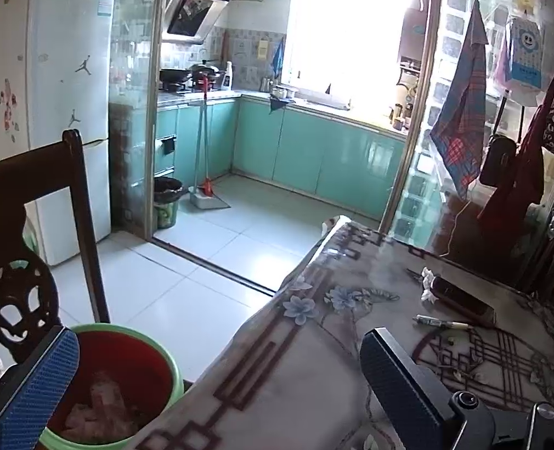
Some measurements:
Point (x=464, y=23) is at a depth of 926 mm.
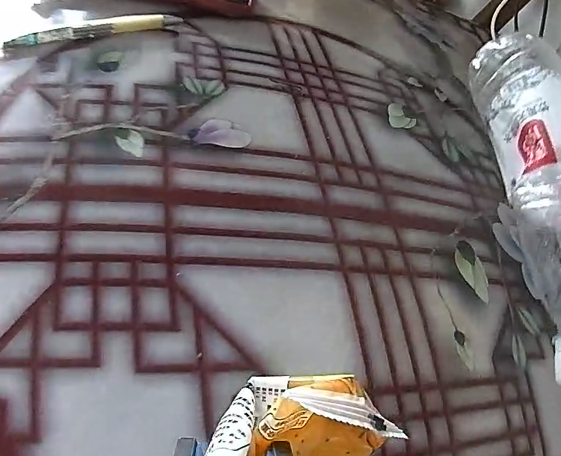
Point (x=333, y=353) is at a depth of 204 mm.
